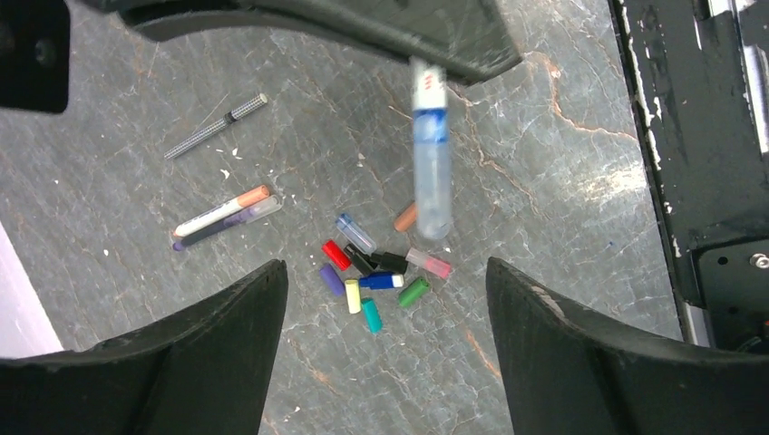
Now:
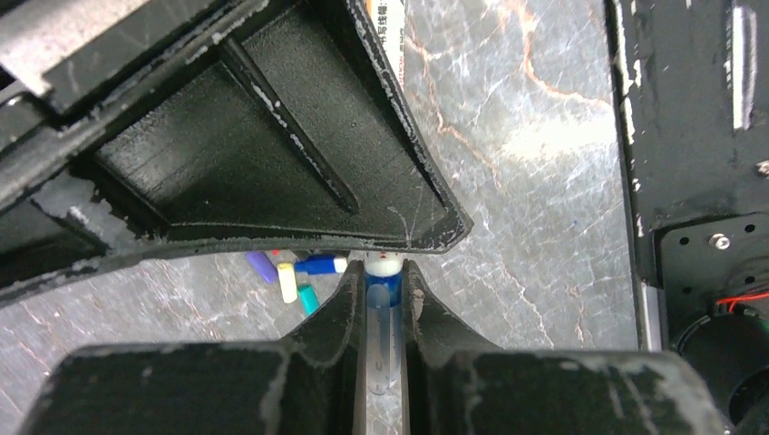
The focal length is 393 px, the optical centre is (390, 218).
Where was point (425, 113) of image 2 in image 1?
[468, 150]
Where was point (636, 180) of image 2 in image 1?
[667, 203]
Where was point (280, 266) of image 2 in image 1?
[347, 282]
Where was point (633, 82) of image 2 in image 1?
[654, 115]
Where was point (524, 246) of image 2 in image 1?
[563, 266]
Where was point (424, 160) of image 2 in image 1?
moved
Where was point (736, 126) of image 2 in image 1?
[764, 150]
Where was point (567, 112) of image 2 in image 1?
[594, 144]
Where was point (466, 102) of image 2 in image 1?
[503, 140]
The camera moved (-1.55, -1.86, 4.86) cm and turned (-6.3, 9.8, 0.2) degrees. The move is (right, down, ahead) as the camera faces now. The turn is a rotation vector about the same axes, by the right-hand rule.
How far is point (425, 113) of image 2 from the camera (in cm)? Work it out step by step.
Match in image 1: (468, 150)
Lens distortion: small
Corrected for the turn = (468, 150) rotated by (6.3, -9.8, -0.2) degrees = (400, 106)
Disparity in x = 400 − 425 = -25 px
Pixels from centre = 400 − 390 = 10 px
Depth = (focal length × move right − pixels from centre × move ahead) / disparity = (393 × (-1.55) − 10 × 4.86) / (-25) = (-609.15 − 48.6) / (-25) = -657.75 / (-25) = 26.3 cm
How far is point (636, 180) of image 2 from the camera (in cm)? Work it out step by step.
Match in image 1: (667, 203)
Lens distortion: small
Corrected for the turn = (667, 203) rotated by (6.3, -9.8, -0.2) degrees = (578, 162)
Disparity in x = 578 − 636 = -58 px
Pixels from centre = 578 − 390 = 188 px
Depth = (focal length × move right − pixels from centre × move ahead) / disparity = (393 × (-1.55) − 188 × 4.86) / (-58) = (-609.15 − 913.68) / (-58) = -1522.83 / (-58) = 26.3 cm
